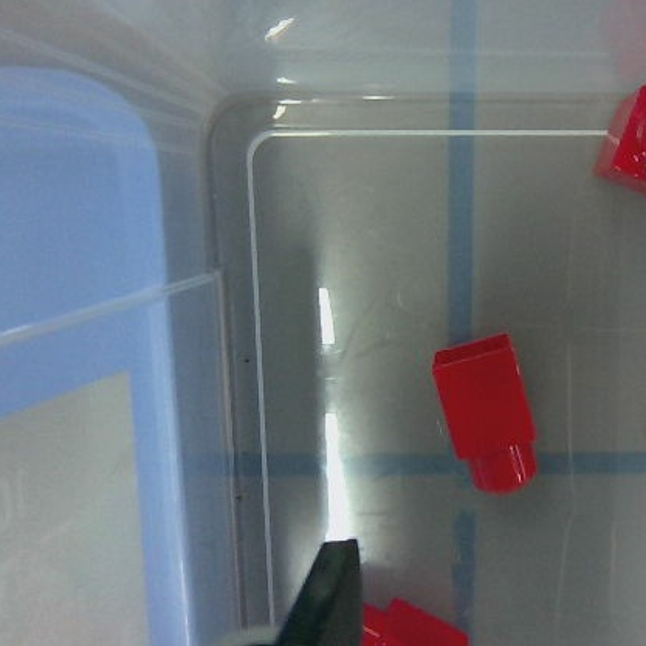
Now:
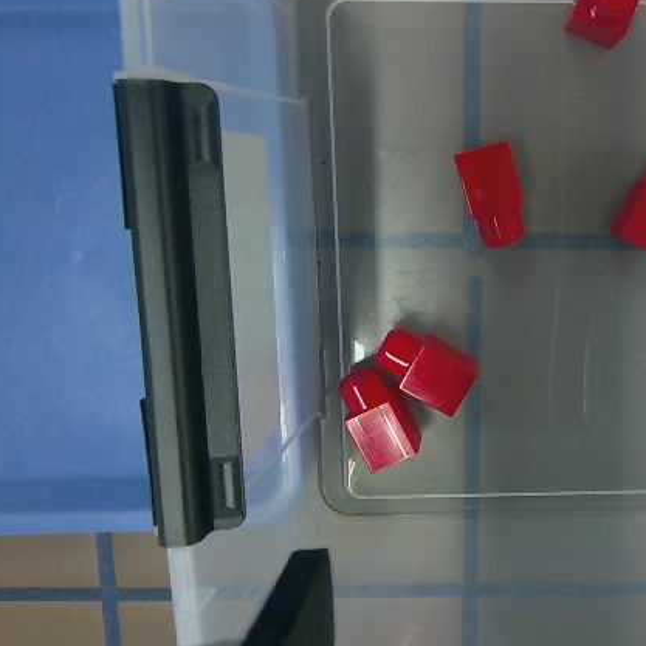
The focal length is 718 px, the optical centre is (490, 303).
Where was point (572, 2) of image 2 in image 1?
[608, 135]
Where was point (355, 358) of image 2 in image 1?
hidden
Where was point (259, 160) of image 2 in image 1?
[114, 413]
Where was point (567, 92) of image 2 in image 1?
[599, 259]
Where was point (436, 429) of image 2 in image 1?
out of view
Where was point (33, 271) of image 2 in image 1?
out of view
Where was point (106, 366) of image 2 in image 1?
out of view
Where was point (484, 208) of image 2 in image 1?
[476, 445]
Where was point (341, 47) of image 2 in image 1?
[270, 199]
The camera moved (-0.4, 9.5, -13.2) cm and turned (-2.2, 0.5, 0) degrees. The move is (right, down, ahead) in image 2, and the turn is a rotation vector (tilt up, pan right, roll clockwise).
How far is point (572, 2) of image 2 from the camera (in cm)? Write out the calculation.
Same point in image 1: (608, 135)
Lens distortion: small
Corrected for the turn = (608, 135) rotated by (2.2, -0.5, 0) degrees = (603, 106)
Parallax in y = 106 − 2 = 104 px
Pixels from centre = 106 − 303 = -197 px
Depth = (focal length × move down − pixels from centre × move ahead) / parallax = (718 × 9.5 − (-197) × (-13.2)) / 104 = (6821 − 2600.4) / 104 = 4220.6 / 104 = 40.6 cm
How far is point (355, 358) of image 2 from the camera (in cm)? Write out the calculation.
Same point in image 1: hidden, so can't triangulate
Depth by eye ≈ 44.7 cm
